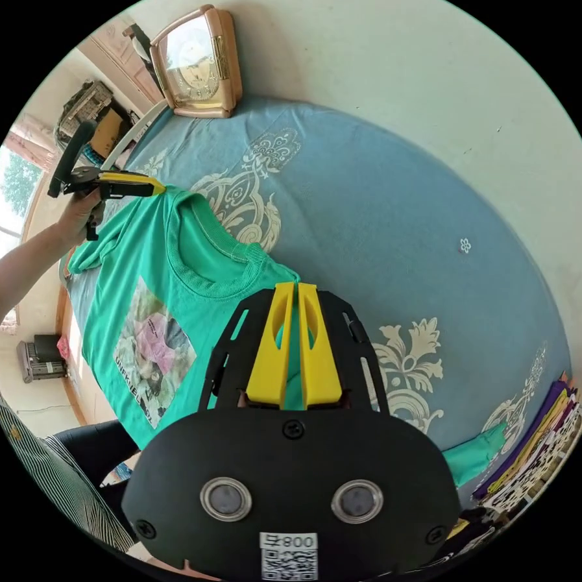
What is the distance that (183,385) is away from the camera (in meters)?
0.288

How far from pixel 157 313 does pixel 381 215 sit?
45.6 cm

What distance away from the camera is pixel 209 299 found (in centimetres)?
29.0

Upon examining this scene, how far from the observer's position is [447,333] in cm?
21.5

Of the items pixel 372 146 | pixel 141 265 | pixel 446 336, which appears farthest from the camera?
pixel 141 265

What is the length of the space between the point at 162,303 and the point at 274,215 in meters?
0.279

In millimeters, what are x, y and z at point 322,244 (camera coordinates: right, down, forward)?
(48, -70, 269)

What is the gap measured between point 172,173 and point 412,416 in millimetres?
754

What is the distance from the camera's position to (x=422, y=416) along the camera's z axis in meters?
0.209

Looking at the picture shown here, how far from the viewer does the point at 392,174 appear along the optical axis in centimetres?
25.4

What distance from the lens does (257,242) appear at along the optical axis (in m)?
0.289

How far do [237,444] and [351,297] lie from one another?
0.239 m

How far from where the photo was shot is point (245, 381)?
64mm

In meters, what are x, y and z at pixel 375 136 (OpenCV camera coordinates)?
(0.174, -0.316, 0.266)

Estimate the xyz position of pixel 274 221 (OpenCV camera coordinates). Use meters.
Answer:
(-0.027, -0.116, 0.290)

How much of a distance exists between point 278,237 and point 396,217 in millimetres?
195

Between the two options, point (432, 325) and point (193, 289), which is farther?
point (193, 289)

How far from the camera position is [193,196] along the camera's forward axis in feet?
1.034

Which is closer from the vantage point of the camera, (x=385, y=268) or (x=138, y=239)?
(x=385, y=268)

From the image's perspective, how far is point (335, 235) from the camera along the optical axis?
0.875 feet

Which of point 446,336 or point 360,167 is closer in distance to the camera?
point 446,336

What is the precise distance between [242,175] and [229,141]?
143mm

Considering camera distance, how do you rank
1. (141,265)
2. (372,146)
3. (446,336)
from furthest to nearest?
(141,265) > (372,146) > (446,336)
